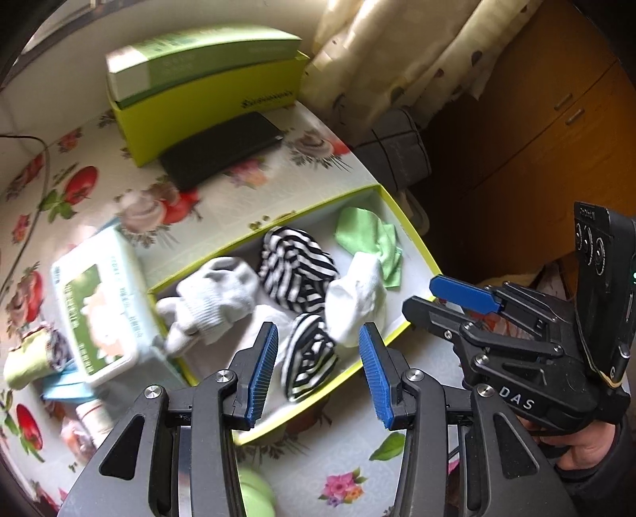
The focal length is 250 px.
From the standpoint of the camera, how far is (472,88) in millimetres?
515

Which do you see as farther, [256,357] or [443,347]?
[443,347]

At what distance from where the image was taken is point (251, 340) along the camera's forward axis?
19.2 centimetres

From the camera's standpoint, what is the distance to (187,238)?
23.2cm

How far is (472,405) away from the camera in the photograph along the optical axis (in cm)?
6.1

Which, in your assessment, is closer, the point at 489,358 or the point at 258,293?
the point at 489,358

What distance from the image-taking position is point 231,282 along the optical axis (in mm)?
193

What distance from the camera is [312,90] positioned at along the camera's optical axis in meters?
0.344

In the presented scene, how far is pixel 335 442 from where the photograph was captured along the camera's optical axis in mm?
207

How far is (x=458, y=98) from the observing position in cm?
58.8

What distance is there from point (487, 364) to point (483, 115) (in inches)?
34.56

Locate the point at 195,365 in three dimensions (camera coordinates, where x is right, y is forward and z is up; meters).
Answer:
(-0.104, 0.179, -0.084)

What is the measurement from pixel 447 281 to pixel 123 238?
0.279m

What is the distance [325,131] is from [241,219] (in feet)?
0.667

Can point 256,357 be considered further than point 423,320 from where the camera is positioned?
No

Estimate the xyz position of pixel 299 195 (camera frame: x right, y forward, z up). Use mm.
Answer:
(-20, 288, 87)

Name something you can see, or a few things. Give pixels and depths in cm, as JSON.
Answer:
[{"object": "table", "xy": [239, 199], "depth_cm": 26.3}]

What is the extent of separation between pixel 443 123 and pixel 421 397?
948mm
